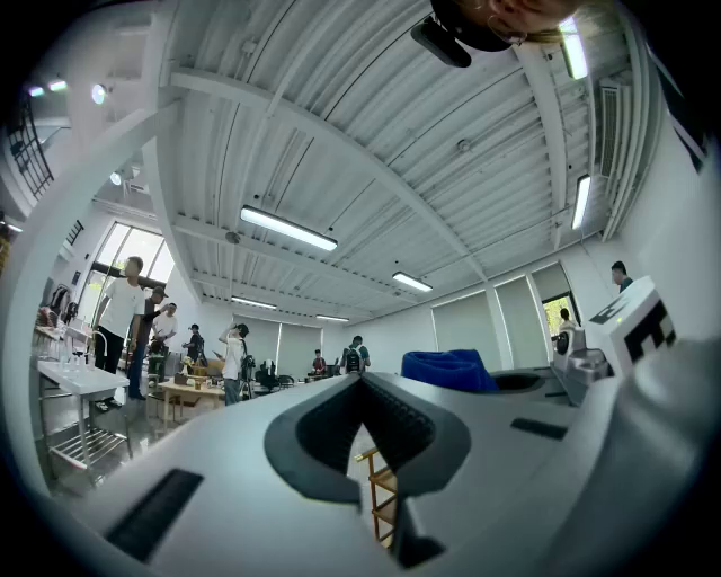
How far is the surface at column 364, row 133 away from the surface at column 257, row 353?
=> 19.8 feet
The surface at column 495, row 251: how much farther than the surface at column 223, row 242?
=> 2.5 feet
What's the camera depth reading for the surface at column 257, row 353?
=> 16.0 feet
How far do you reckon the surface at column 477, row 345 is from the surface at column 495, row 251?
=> 7.3 feet
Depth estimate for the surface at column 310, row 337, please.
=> 19.6 feet
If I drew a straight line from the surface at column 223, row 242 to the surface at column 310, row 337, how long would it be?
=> 15.1 feet
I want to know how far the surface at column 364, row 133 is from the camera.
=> 4.0 feet
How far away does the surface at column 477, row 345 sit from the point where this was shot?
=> 11.6 feet
